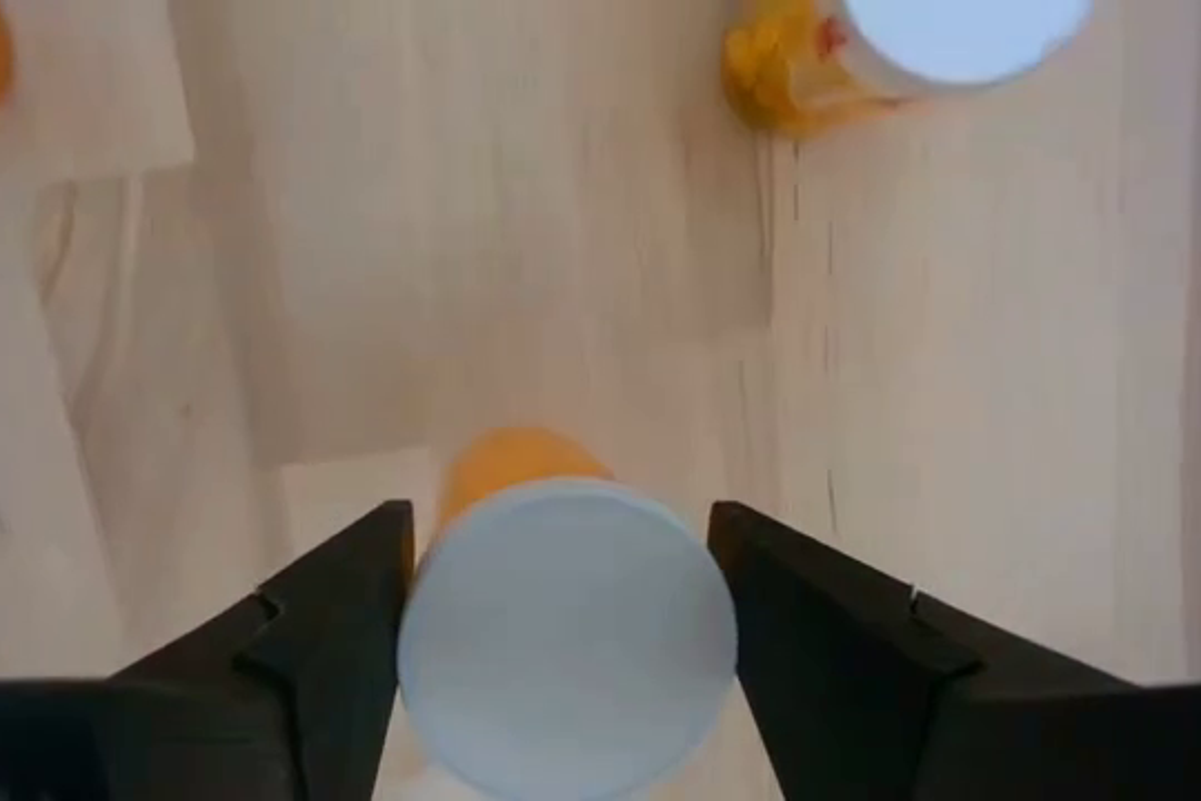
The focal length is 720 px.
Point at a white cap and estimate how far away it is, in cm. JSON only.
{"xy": [568, 635], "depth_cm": 9.4}
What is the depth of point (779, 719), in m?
0.085
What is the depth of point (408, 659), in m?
0.092
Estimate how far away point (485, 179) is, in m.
0.183
